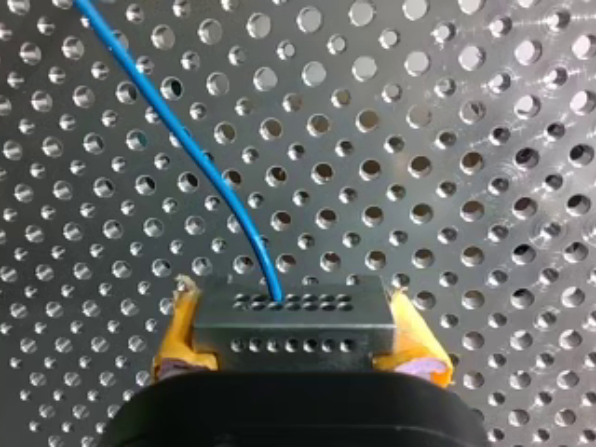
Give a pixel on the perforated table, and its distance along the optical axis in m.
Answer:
(492, 187), 0.231 m

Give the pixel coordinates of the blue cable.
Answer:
(172, 121)

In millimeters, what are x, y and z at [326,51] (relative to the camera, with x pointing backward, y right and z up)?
(-222, 11, 67)

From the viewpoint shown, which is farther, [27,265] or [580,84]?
[27,265]

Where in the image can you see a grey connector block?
[293,308]

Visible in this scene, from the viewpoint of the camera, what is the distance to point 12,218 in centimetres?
26.6

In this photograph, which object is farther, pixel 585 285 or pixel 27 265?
pixel 27 265

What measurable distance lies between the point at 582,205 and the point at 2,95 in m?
0.250

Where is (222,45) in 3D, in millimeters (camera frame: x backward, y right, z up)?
(-227, -30, 71)

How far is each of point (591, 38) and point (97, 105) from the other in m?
0.196

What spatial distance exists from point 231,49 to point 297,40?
0.087 feet

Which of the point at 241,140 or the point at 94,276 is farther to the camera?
the point at 94,276

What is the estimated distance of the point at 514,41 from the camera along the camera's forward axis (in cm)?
21.3

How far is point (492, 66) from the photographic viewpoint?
0.709ft

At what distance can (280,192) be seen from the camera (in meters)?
0.243

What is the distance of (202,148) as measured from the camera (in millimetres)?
241

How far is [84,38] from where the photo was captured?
0.234 m

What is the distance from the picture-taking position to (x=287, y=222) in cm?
25.3

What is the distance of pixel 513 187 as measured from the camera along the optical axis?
0.750ft

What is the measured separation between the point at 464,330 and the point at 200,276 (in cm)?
12.2
